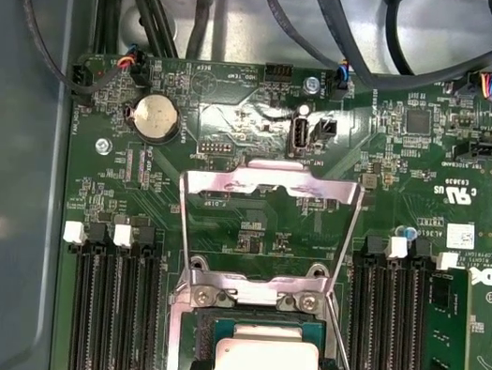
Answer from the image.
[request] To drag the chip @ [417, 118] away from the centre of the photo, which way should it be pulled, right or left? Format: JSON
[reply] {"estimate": "right"}
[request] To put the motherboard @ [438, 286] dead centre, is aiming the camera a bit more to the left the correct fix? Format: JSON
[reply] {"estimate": "no"}
